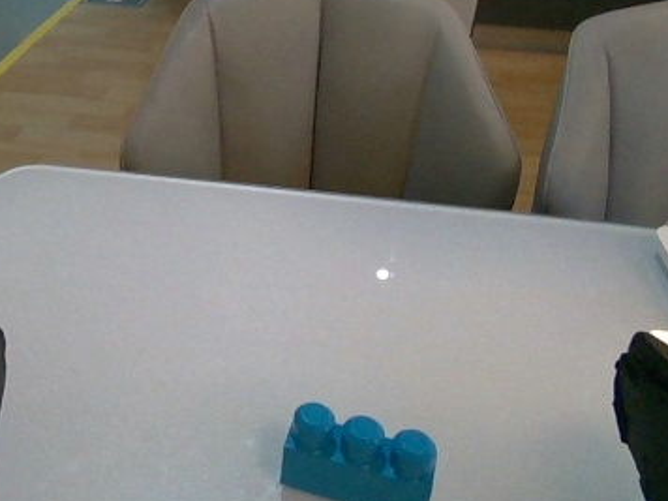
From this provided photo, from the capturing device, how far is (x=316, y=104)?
0.897 meters

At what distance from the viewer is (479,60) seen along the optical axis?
85.6 cm

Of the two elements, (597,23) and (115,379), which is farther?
(597,23)

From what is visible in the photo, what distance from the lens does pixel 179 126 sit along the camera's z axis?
881 mm

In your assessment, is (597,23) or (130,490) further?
(597,23)

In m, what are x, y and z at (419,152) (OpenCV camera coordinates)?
(0.098, -0.115, 0.892)

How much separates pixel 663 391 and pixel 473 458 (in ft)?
1.535

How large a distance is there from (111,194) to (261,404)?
337 mm

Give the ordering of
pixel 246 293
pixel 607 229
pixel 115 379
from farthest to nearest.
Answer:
pixel 607 229, pixel 246 293, pixel 115 379

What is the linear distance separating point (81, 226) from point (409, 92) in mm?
398

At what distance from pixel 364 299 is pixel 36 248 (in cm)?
31.6

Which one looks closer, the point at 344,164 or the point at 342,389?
the point at 342,389

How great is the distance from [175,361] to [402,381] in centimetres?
17.8

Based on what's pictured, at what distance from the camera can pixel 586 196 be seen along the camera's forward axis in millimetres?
853

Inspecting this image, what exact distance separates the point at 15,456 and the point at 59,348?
112 mm

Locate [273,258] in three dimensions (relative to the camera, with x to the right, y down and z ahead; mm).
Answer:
(-60, 7, 728)

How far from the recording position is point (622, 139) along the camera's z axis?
2.822ft

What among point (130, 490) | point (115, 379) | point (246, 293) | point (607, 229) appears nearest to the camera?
point (130, 490)

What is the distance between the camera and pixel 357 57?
2.815 feet

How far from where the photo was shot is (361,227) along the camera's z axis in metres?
0.788

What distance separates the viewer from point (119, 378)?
57.1 cm

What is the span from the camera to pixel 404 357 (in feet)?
2.054

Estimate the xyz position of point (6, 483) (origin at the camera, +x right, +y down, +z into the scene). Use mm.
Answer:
(-215, 154, 480)
